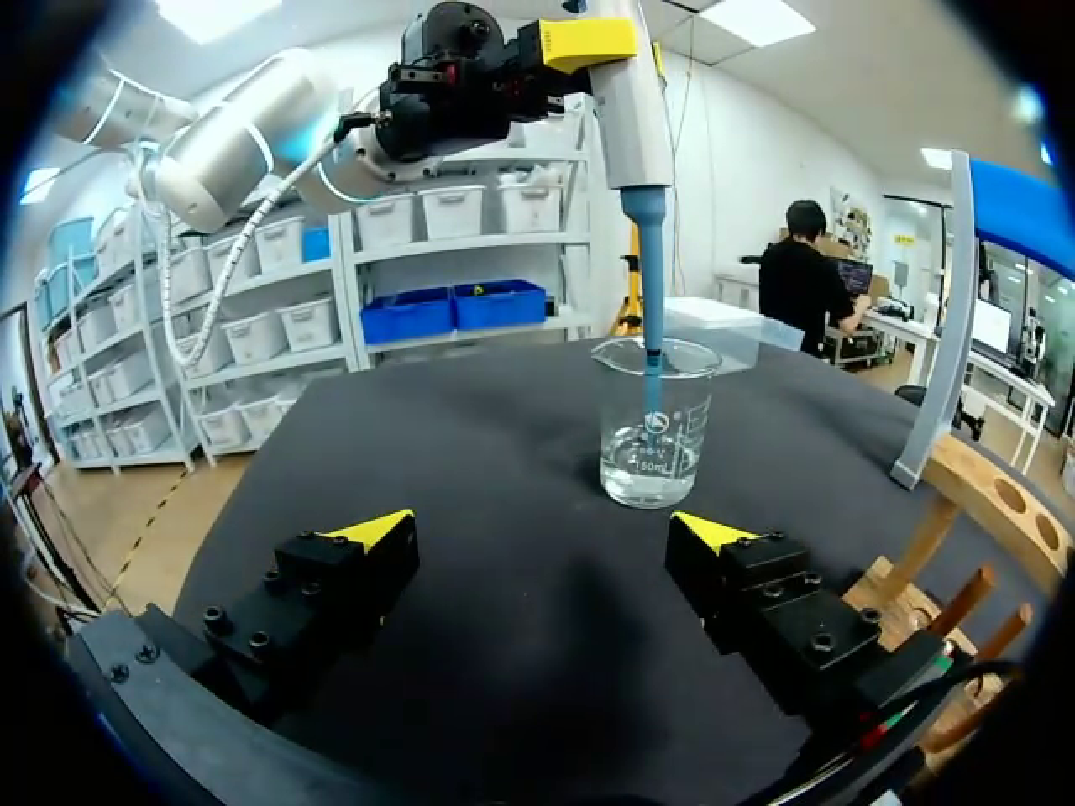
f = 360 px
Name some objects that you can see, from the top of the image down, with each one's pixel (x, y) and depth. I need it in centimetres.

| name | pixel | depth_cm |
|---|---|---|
| white storage bin | [528, 209] | 143.8 |
| white storage bin | [456, 212] | 137.9 |
| white storage bin | [385, 222] | 132.9 |
| blue storage bin | [316, 242] | 127.0 |
| white storage bin | [279, 244] | 120.1 |
| blue storage bin | [503, 303] | 151.5 |
| blue storage bin | [422, 313] | 143.8 |
| white storage bin | [308, 326] | 139.0 |
| white storage bin | [259, 338] | 128.0 |
| glass beaker | [652, 427] | 16.1 |

